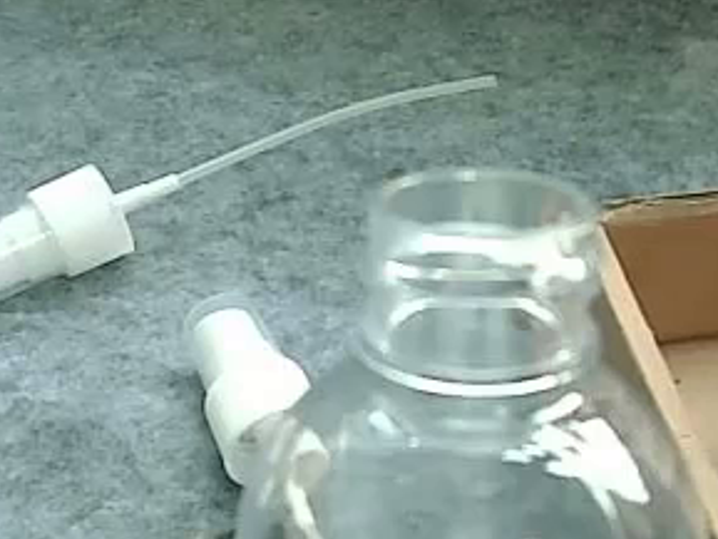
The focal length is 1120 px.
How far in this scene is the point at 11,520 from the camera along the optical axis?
0.226 meters

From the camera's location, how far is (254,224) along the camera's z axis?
0.290m

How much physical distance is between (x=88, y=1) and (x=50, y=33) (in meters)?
0.020

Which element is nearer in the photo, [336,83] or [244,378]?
[244,378]

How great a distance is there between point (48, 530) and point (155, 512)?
2.1cm

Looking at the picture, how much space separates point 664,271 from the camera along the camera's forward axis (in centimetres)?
24.3

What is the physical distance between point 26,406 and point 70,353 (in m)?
0.017

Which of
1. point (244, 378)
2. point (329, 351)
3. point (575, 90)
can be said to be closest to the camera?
point (244, 378)

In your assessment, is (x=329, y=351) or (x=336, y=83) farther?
(x=336, y=83)

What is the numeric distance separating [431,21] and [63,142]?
122mm

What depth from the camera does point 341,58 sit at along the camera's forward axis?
345 millimetres

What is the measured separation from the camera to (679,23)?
0.360 metres

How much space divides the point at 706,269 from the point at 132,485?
13.2 centimetres

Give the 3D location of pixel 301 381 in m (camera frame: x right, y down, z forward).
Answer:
(-0.012, 0.023, 0.230)

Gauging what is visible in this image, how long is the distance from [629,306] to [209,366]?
8.9cm

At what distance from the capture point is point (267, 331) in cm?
26.2

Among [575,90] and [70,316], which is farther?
[575,90]

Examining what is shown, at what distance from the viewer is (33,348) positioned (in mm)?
258

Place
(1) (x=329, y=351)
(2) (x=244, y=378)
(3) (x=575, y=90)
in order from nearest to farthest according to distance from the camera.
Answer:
(2) (x=244, y=378), (1) (x=329, y=351), (3) (x=575, y=90)

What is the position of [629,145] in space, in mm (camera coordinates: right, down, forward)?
(77, -35, 316)

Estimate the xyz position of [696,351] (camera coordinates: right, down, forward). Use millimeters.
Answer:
(79, 19, 257)

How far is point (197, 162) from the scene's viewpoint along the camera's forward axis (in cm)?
30.8

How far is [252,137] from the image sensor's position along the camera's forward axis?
31.6 centimetres
